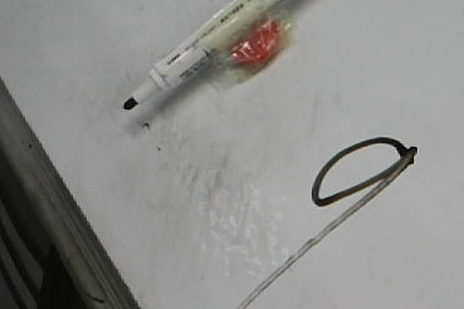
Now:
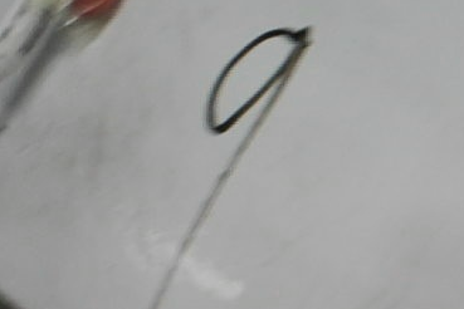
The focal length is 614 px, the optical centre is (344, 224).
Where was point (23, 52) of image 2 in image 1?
[183, 76]
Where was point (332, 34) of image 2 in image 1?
[434, 161]
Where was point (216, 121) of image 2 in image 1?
[319, 194]
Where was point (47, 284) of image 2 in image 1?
[147, 271]
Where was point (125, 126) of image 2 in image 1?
[246, 167]
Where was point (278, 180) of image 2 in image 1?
[352, 263]
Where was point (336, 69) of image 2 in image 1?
[427, 192]
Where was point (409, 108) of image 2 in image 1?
out of view
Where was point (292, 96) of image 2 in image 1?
[385, 198]
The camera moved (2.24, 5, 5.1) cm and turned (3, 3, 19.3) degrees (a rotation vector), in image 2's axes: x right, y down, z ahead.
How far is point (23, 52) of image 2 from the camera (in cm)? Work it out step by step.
In image 1: (183, 76)
Lens distortion: small
Corrected for the turn = (183, 76) rotated by (-3, -3, -19.3) degrees = (115, 174)
Shift in y = 174 - 52 = 122 px
Pixels from centre = 174 - 224 = -50 px
Depth = (focal length * move down - pixels from centre * move ahead) / shift = (614 * 5 - (-50) * 5.1) / 122 = (3070 - (-255)) / 122 = 3325 / 122 = 27.3 cm
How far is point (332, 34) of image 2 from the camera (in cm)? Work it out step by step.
In image 1: (434, 161)
Lens distortion: small
Corrected for the turn = (434, 161) rotated by (-3, -3, -19.3) degrees = (381, 172)
Shift in y = 172 - 34 = 138 px
Pixels from centre = 172 - 224 = -52 px
Depth = (focal length * move down - pixels from centre * move ahead) / shift = (614 * 5 - (-52) * 5.1) / 138 = (3070 - (-265.2)) / 138 = 3335.2 / 138 = 24.2 cm
